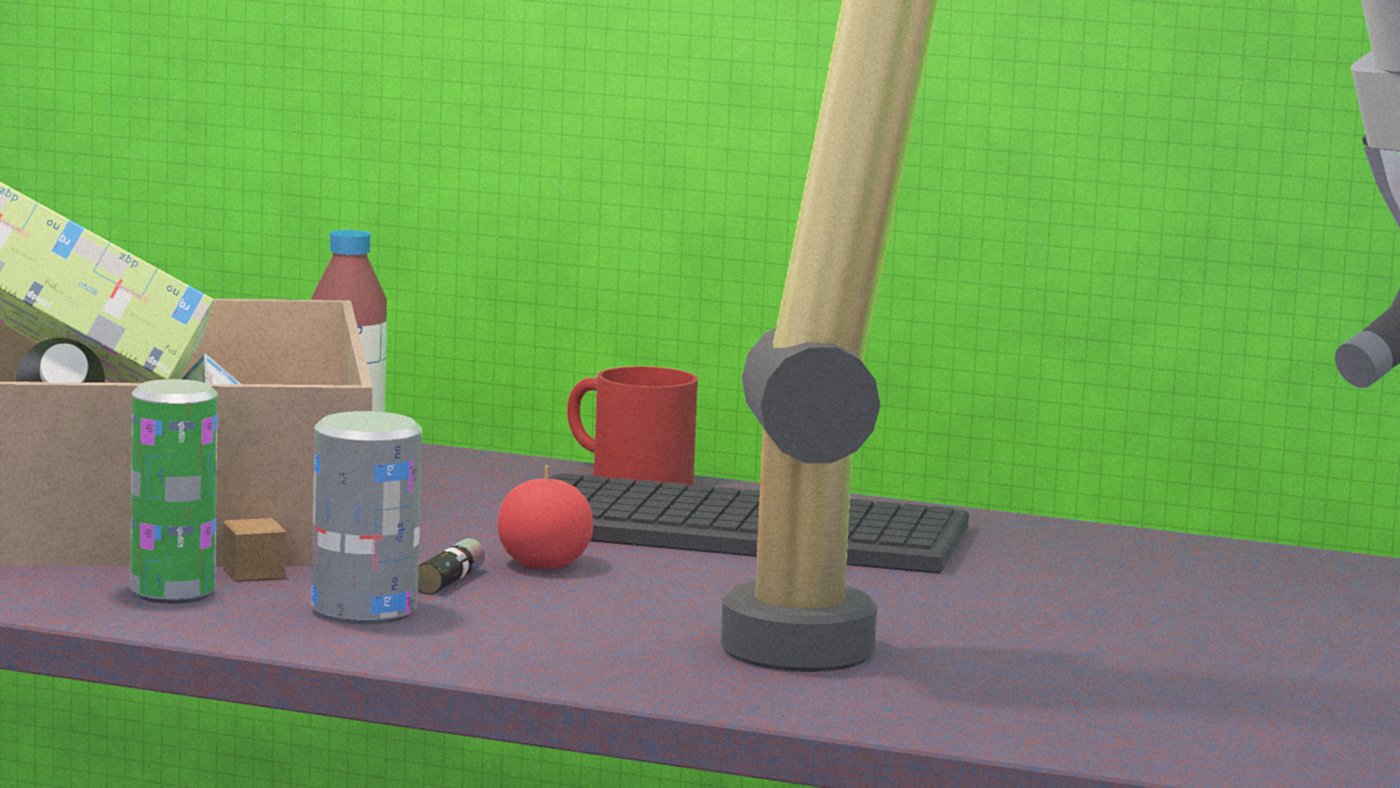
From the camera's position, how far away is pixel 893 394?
9.229ft

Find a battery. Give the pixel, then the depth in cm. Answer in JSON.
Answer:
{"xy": [450, 566], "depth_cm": 231.2}

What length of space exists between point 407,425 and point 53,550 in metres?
0.27

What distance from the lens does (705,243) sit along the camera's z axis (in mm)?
2840

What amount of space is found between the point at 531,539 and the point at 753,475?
1.764 feet

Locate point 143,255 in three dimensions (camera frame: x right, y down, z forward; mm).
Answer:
(-463, -115, 3001)

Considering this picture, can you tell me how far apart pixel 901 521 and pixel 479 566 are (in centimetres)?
30.5

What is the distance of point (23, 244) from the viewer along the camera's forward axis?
2.35 m

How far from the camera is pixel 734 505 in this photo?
2.50m

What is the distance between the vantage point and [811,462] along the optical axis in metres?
2.15

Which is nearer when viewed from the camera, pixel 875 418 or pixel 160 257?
pixel 875 418

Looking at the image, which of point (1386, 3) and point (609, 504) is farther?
point (609, 504)

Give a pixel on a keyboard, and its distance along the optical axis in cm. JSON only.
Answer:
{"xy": [737, 522], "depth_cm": 245.2}

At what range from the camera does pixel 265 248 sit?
116.69 inches

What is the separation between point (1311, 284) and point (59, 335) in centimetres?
92.7

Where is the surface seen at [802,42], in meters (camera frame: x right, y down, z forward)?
(0.079, -0.271, 2.783)

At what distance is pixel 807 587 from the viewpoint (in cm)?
217.5

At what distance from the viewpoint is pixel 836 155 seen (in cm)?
212.6

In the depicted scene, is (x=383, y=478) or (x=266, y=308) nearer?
(x=383, y=478)
